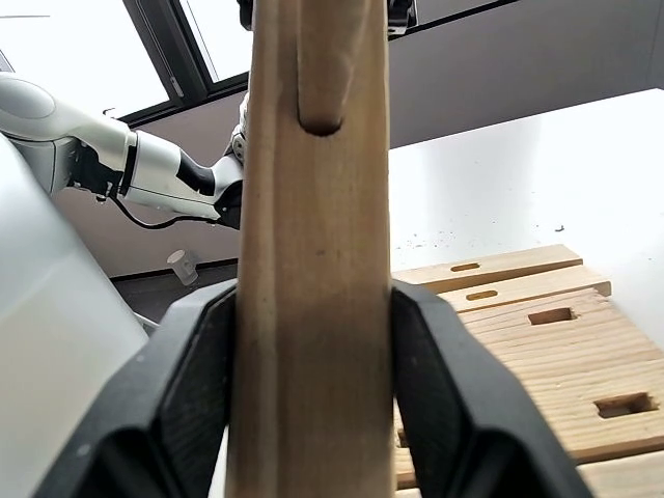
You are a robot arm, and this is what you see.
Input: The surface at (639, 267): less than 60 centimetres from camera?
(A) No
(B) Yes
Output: B
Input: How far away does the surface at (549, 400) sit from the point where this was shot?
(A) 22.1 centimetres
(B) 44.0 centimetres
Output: A
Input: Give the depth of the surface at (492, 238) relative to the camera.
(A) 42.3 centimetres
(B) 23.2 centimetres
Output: A
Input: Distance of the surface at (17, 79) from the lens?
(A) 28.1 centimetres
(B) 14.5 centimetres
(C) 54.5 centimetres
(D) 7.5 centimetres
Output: A
